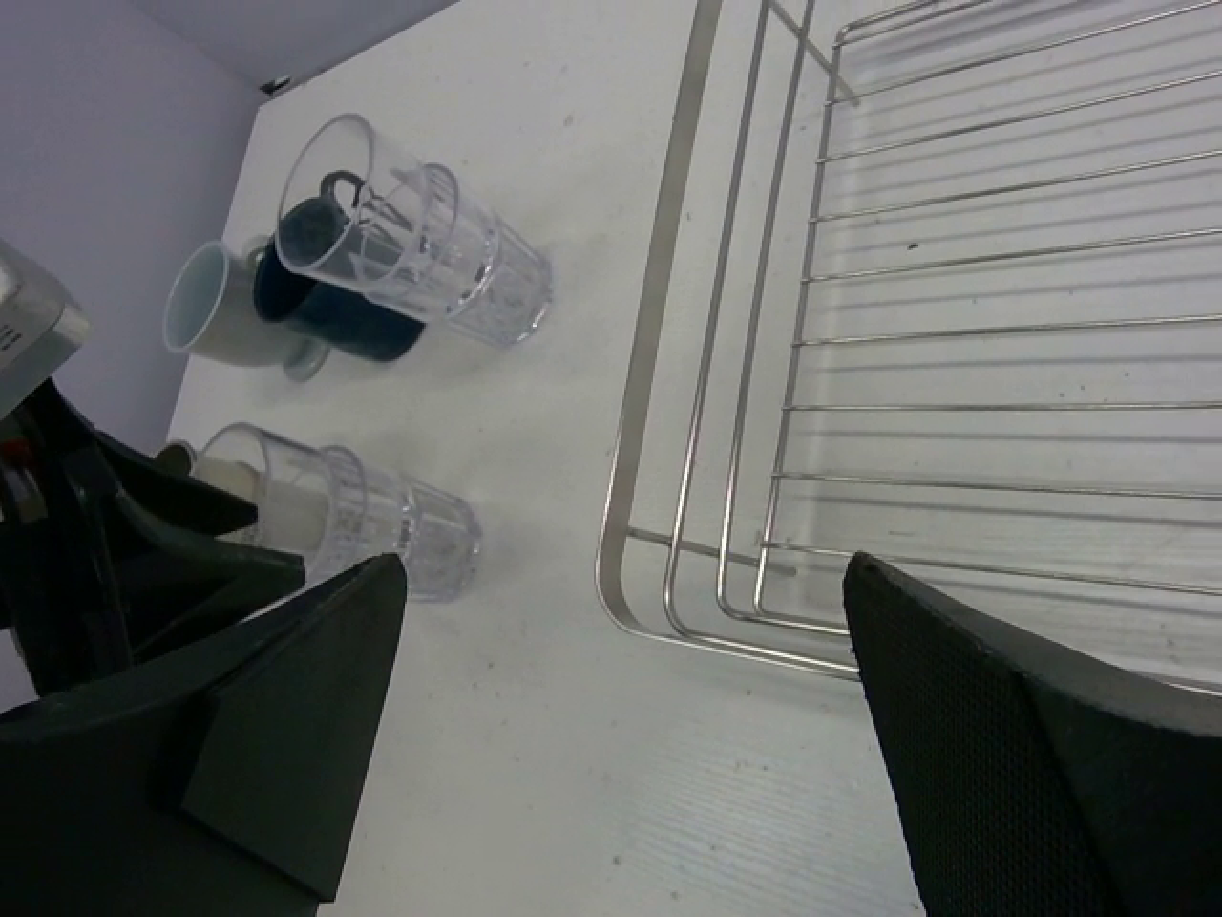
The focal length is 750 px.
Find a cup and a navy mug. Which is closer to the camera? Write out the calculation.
Cup: at (379, 224), depth ~ 36.4 cm
Navy mug: at (319, 310), depth ~ 46.9 cm
Depths: 36.4 < 46.9
Closer: cup
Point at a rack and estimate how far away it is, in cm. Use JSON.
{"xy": [936, 358], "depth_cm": 31.4}
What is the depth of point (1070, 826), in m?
0.074
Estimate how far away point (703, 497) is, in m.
0.362
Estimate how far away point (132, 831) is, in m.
0.069
